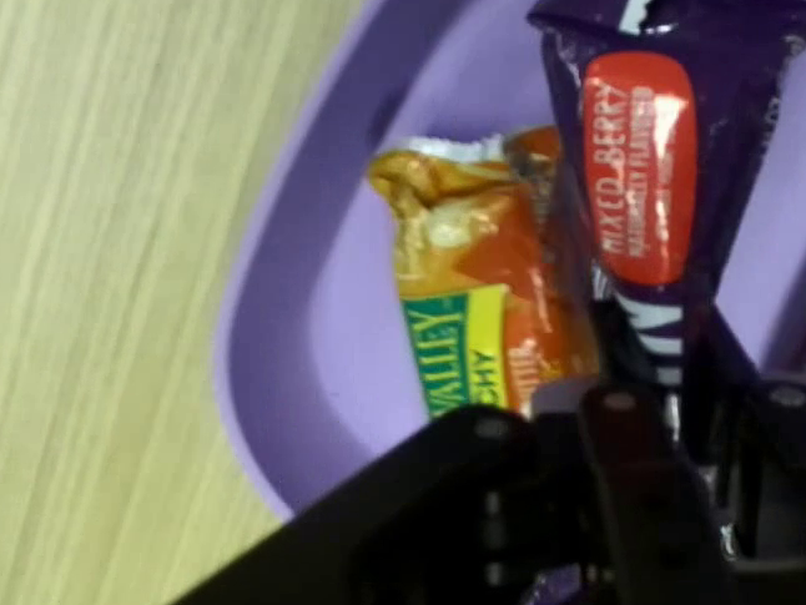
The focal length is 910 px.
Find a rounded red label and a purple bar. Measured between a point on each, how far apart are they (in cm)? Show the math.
Rounded red label: pixel (639, 166), depth ≈ 13.9 cm
Purple bar: pixel (728, 99), depth ≈ 13.5 cm
Difference in the image plane ≈ 1.6 cm
Depth difference = 13.9 − 13.5 = 0.4 cm
Total distance = √(difference in the image plane² + depth difference²) = √(1.6² + 0.4²) = 1.6 cm
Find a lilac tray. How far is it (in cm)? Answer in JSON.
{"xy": [306, 260], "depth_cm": 22.8}
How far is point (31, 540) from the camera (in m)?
0.27
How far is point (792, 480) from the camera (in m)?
0.11
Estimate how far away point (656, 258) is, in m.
0.14
